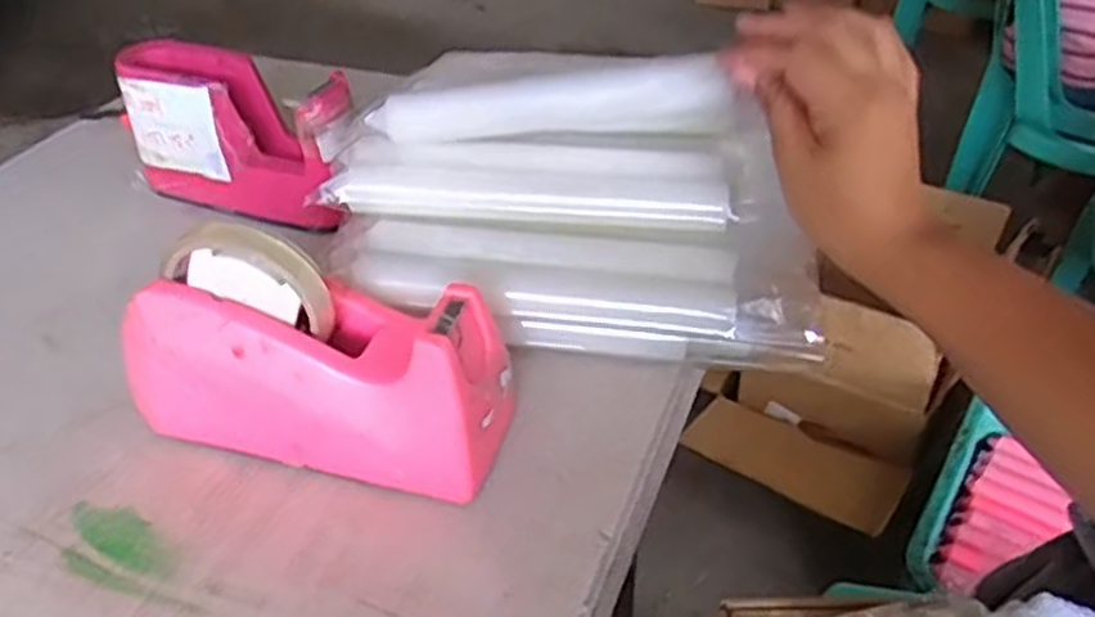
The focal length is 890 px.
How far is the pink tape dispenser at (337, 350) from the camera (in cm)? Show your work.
Endpoints: (124, 313), (515, 407)
Actual size ≈ 20.1 cm
Apparent size = √((515 − 124)² + (407 − 313)²) = 402 px
Distance = focal length × actual size / apparent size = 890 × 20.1 / 402 = 44.5 cm
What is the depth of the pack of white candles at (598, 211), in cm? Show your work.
Endpoints: (315, 201), (787, 208)
Actual size ≈ 26.0 cm
Apparent size = √((787 − 315)² + (208 − 201)²) = 472 px
Distance = focal length × actual size / apparent size = 890 × 26.0 / 472 = 49.0 cm
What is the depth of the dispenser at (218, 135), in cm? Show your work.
Endpoints: (113, 62), (348, 109)
Actual size ≈ 16.9 cm
Apparent size = √((348 − 113)² + (109 − 62)²) = 240 px
Distance = focal length × actual size / apparent size = 890 × 16.9 / 240 = 62.7 cm
